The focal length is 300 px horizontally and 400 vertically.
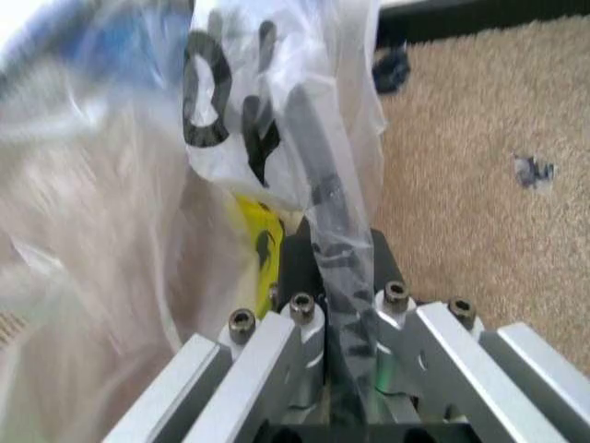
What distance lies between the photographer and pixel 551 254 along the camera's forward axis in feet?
1.036

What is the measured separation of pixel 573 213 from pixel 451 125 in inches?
5.73

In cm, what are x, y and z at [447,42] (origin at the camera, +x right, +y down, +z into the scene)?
(21.1, -18.4, 40.2)

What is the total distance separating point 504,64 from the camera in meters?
0.378

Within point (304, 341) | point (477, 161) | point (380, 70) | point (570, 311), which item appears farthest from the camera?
point (380, 70)

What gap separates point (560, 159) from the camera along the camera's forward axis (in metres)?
0.337

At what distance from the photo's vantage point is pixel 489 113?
1.211ft

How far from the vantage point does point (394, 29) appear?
39.7 cm

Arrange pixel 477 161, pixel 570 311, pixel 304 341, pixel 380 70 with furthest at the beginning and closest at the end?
pixel 380 70, pixel 477 161, pixel 570 311, pixel 304 341

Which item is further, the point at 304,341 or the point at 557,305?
the point at 557,305

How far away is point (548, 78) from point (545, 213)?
13.3cm

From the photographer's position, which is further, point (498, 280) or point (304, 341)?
point (498, 280)

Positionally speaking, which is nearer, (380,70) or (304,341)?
(304,341)

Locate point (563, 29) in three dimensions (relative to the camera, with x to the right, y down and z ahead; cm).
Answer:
(33.8, -18.1, 36.8)

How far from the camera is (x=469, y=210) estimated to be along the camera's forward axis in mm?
347

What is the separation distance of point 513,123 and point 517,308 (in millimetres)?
168

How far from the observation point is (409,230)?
0.357 meters

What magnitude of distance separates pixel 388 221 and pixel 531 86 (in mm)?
216

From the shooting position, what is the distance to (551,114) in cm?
35.1

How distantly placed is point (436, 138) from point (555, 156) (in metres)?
0.127

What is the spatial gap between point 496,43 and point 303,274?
43.0 cm

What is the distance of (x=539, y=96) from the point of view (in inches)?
14.15

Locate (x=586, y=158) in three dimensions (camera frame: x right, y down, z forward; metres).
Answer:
(0.330, -0.055, 0.332)
